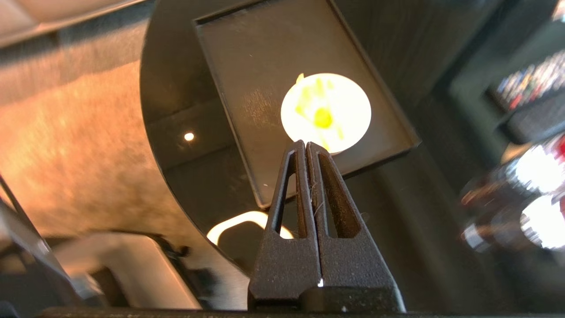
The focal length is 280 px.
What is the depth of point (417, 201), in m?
0.38
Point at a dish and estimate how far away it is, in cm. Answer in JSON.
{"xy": [348, 101], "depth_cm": 40.0}
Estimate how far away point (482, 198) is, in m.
0.38
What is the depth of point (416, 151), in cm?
40.6
